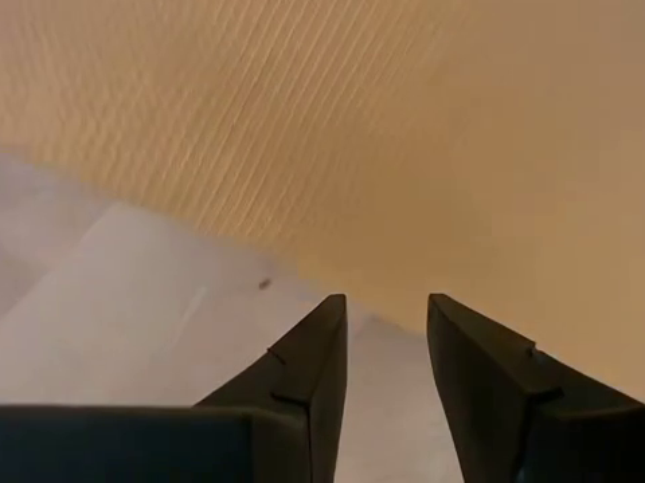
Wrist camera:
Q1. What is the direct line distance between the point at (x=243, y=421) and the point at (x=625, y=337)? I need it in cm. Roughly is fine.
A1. 21 centimeters

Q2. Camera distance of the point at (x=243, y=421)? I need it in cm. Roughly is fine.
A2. 4 centimeters

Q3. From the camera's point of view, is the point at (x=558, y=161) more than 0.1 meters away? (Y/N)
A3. Y

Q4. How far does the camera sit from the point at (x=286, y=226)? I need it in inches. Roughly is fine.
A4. 6 inches

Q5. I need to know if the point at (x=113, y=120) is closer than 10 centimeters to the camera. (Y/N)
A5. N

